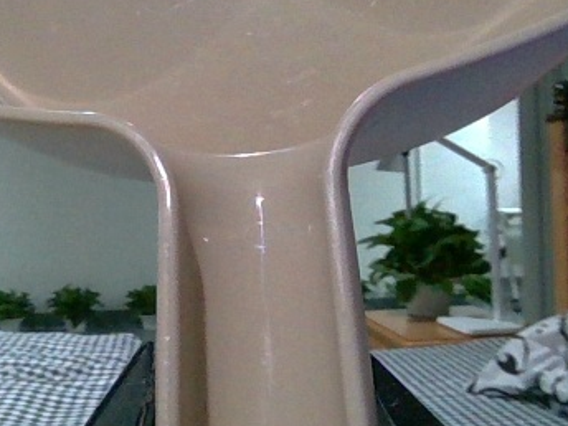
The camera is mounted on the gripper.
what's the gap in depth from the point at (132, 367) to the point at (167, 45)
In mm, please. About 85 mm
Compute the norm of the vector from the point at (307, 349) to the point at (243, 217). In mm, please. About 23 mm
how far away is the point at (265, 241) from the camera in this shot
In mm, please. About 97 mm
Give me the range from the camera to the point at (461, 55). In mm, please. About 98 mm
Depth of the point at (243, 217) from the viewer in mm? About 100 mm
